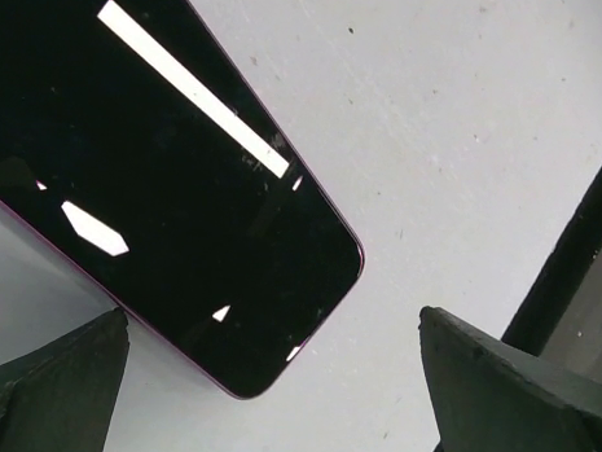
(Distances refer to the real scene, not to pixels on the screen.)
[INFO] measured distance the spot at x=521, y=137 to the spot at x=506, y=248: 54 millimeters
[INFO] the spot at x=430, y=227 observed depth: 220 millimeters
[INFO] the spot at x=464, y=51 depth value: 210 millimeters
